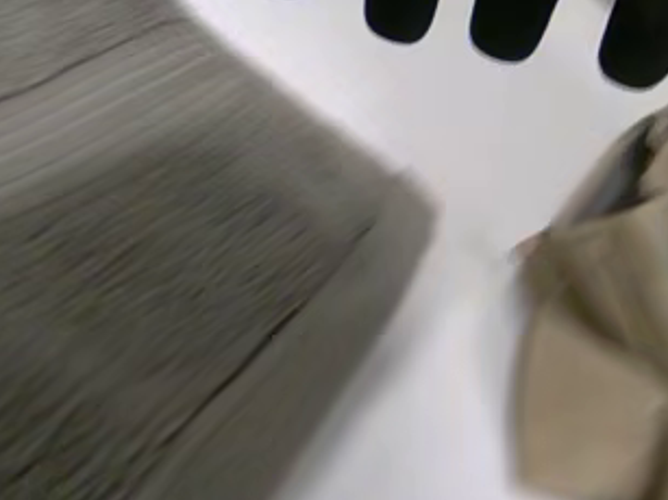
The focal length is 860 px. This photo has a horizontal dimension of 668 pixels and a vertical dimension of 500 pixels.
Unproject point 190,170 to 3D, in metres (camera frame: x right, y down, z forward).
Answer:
(-0.041, -0.022, 0.241)

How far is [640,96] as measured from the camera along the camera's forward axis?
53.3cm

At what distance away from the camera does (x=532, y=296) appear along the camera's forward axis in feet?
0.997

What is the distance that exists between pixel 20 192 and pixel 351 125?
138mm

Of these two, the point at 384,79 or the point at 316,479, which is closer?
the point at 316,479

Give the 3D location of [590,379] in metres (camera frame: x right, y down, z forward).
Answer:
(0.071, 0.036, 0.243)

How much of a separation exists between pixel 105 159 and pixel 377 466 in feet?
0.347

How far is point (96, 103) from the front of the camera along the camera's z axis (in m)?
0.235

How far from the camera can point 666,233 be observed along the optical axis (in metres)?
0.237

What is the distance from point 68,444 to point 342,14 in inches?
9.49

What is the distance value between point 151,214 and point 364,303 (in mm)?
68

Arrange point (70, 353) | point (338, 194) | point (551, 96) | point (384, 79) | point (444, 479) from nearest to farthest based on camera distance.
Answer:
point (70, 353) < point (444, 479) < point (338, 194) < point (384, 79) < point (551, 96)

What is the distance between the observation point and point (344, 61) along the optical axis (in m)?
0.334

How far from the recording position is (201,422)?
190 mm

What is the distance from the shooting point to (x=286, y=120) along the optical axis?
0.933ft

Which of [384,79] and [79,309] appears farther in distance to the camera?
[384,79]

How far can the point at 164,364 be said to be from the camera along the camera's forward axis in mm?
194

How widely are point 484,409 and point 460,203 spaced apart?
9.3 cm

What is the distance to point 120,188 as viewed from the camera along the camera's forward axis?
0.724 feet

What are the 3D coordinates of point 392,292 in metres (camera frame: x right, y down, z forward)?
(0.017, 0.013, 0.261)

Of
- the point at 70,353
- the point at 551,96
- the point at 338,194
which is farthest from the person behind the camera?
the point at 551,96

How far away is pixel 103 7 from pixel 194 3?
0.135 ft
